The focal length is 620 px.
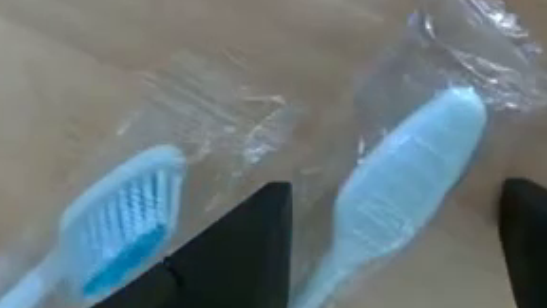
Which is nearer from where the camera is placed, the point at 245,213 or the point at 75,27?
the point at 245,213

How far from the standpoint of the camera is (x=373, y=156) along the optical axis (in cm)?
11.9

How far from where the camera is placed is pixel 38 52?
0.137 meters

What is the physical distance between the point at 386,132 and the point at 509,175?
27mm

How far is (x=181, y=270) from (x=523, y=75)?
0.259 feet

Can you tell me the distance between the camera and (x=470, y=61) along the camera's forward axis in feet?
0.377

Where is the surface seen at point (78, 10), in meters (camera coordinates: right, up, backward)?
(-0.040, 0.030, -0.132)

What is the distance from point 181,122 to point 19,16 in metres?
0.040

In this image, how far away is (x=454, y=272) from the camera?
0.446ft

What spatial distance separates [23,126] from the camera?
5.70 inches

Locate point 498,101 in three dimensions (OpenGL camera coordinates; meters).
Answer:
(0.045, 0.010, -0.119)

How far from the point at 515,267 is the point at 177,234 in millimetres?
71

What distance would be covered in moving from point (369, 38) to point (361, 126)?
1.8 cm

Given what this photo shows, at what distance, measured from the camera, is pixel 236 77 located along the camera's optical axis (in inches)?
5.13

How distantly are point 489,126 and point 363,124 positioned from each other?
0.081 ft

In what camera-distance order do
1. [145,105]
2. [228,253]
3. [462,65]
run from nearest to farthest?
[228,253], [462,65], [145,105]

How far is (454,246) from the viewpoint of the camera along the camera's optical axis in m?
0.133

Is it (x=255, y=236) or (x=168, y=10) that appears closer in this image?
(x=255, y=236)

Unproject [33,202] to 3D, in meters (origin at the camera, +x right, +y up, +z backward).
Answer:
(-0.055, -0.011, -0.152)

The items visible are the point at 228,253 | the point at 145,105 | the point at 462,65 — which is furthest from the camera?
the point at 145,105

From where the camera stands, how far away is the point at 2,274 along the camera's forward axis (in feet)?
0.531

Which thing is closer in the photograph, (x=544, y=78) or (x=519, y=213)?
(x=519, y=213)

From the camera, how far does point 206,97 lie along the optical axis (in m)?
0.133
